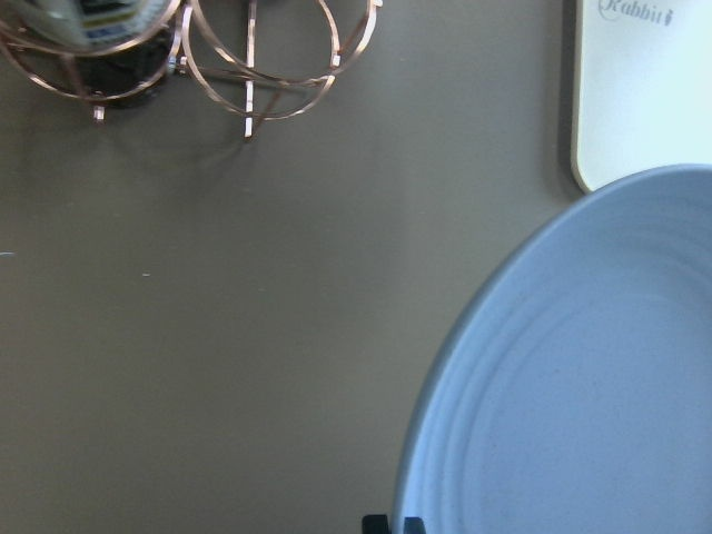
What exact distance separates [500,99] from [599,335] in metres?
0.272

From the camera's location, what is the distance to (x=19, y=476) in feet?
0.984

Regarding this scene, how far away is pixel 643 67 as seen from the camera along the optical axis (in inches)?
18.13

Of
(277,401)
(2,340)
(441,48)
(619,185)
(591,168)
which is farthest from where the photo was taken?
(591,168)

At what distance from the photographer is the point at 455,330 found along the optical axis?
0.551ft

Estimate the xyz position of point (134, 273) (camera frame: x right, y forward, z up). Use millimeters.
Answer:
(-139, 323, -2)

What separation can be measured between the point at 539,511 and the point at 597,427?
3.9cm

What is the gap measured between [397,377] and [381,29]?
25.7cm

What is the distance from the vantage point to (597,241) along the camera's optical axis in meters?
0.189

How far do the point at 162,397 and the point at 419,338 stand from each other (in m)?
0.183

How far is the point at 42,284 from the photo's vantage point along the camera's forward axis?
0.306m

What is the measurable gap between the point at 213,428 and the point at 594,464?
23.3 centimetres

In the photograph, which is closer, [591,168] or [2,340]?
[2,340]

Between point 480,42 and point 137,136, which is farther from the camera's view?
point 480,42

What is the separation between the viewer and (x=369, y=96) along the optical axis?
1.240ft

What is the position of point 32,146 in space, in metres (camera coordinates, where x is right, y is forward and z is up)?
(-0.191, 0.305, 0.073)

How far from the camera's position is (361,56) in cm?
37.6

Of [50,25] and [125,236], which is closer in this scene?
[50,25]

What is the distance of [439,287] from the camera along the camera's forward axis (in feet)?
1.299

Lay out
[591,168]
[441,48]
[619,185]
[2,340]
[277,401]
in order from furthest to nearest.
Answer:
1. [591,168]
2. [441,48]
3. [277,401]
4. [2,340]
5. [619,185]

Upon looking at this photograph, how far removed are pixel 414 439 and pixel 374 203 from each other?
0.791 ft

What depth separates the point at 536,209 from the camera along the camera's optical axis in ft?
1.402

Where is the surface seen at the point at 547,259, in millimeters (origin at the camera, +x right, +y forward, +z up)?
(66, 179, 4)
